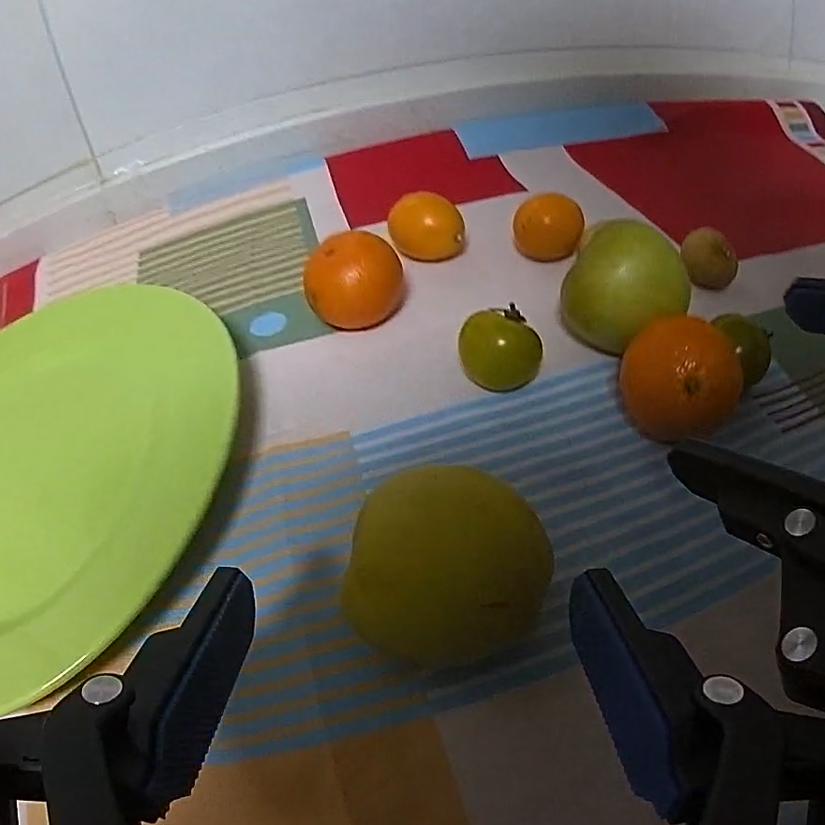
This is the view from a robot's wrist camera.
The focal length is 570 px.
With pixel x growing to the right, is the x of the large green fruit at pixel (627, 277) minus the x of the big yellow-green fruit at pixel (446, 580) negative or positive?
positive

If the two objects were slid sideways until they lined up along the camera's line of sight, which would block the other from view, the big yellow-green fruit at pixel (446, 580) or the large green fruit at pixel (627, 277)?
the big yellow-green fruit

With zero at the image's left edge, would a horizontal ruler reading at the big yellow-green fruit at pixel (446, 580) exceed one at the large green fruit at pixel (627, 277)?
no

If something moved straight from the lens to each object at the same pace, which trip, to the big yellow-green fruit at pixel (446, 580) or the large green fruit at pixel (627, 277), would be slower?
the large green fruit

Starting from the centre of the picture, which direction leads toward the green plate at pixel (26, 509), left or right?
left

